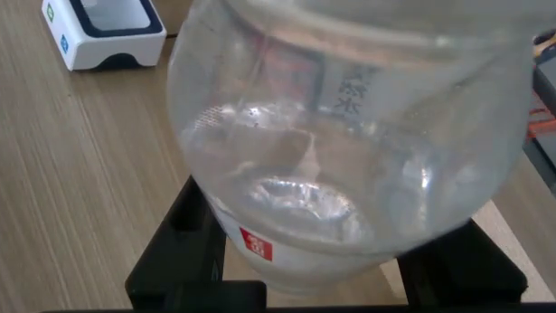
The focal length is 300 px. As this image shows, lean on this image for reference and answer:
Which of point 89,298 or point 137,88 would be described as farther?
point 137,88

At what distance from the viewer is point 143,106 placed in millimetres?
400

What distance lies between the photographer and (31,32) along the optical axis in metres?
0.351

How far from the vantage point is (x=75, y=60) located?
1.106ft

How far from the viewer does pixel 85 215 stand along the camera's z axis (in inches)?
12.00

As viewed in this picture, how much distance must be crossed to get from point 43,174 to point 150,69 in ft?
0.678

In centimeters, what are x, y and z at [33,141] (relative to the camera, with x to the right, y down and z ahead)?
(-25.6, -1.6, 30.4)

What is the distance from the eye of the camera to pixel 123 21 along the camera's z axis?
36.1 cm

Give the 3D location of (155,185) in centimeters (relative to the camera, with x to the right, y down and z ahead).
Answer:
(-15.1, 3.6, 36.3)

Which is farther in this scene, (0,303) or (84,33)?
(84,33)

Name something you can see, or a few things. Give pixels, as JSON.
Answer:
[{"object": "water bottle", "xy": [348, 147]}]

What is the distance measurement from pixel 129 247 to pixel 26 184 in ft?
0.382

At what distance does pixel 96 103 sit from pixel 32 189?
12.5cm

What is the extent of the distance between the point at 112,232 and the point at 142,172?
0.078 metres

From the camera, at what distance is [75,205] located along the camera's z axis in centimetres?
30.3

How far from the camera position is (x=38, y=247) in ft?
0.892

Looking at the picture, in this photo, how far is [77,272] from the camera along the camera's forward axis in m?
0.282

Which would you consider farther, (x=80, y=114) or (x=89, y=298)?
(x=80, y=114)
